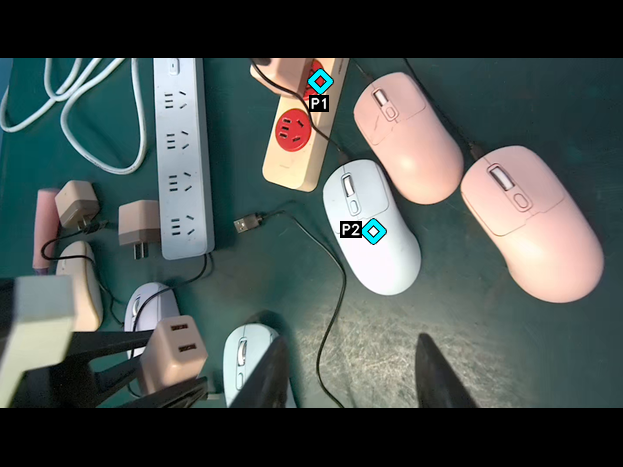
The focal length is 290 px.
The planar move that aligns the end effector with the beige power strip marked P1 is 2.8 centimeters to the left and 5.3 centimeters up.
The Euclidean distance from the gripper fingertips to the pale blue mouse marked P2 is 14.0 centimeters.
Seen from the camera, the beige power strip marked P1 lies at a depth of 26.7 centimeters.
